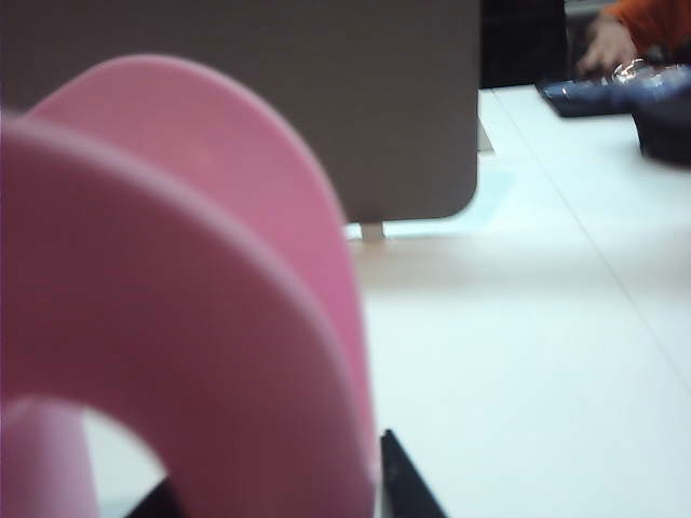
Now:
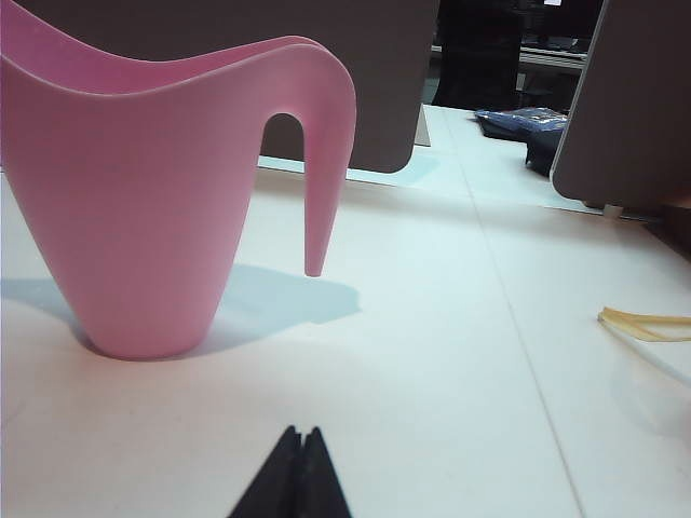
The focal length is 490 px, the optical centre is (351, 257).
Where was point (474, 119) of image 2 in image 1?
[538, 96]
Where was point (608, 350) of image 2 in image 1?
out of view
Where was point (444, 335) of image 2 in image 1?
out of view
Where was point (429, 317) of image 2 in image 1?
out of view
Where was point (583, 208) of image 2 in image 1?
out of view
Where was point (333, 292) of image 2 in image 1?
out of view
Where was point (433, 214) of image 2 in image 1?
[537, 282]
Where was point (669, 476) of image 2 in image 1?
out of view
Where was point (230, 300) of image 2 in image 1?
out of view
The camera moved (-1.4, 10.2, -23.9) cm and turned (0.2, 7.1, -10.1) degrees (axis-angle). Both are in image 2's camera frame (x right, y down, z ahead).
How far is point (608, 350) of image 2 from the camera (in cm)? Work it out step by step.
Same point in image 1: out of view, so can't triangulate
Depth by eye ≈ 42.6 cm
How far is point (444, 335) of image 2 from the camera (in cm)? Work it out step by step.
Same point in image 1: out of view, so can't triangulate
Depth by eye ≈ 41.5 cm
